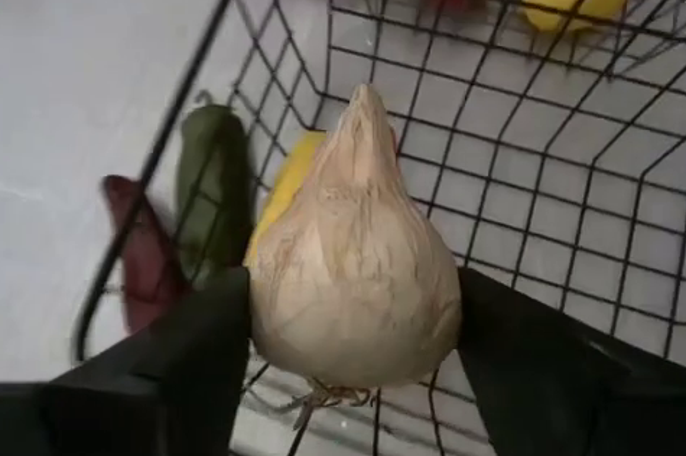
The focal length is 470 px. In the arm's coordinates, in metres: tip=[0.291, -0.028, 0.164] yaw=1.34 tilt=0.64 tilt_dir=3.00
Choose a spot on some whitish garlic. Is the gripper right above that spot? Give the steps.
Whitish garlic: at (354, 263)
Spot straight below the gripper: (351, 290)
Offset right in the image ≈ 0.001 m
Offset up in the image ≈ 0.002 m
Image right, in the arm's axes = (cos(yaw), sin(yaw)) = (cos(1.34), sin(1.34)) = (0.229, 0.973)
Image up, in the arm's axes = (-sin(yaw), cos(yaw)) = (-0.973, 0.229)
Move = offset right * image right + offset up * image up = 0.001 * (0.229, 0.973) + 0.002 * (-0.973, 0.229) = (-0.002, 0.001) m
New position = tip + move = (0.291, -0.028) + (-0.002, 0.001) = (0.289, -0.027) m
Length of the move = sqrt((-0.002)^2 + 0.001^2) = 0.002 m
Lined up (within 0.02 m)? 0.002 < 0.02, so yes
